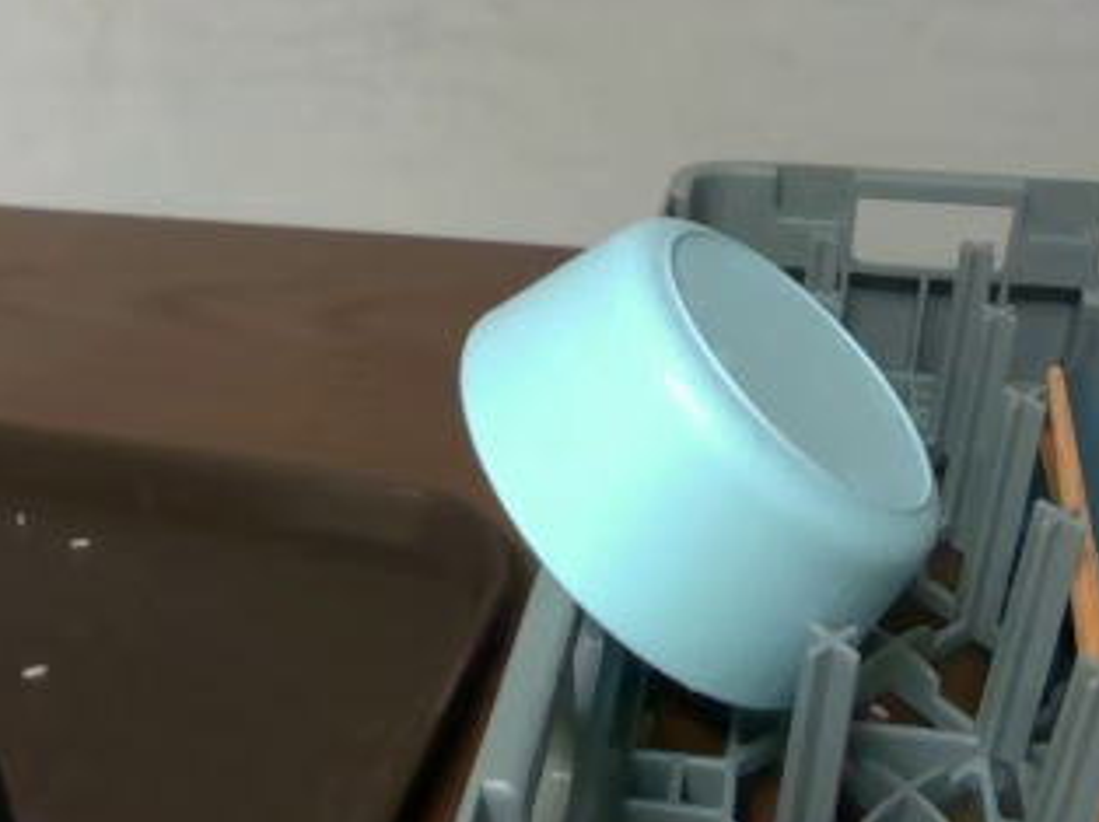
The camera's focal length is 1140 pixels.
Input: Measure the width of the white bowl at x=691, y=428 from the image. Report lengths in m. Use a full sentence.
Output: Side to side, the width of the white bowl at x=691, y=428 is about 0.101 meters.
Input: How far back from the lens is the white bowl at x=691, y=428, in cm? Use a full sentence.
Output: The depth of the white bowl at x=691, y=428 is 21.9 centimeters.
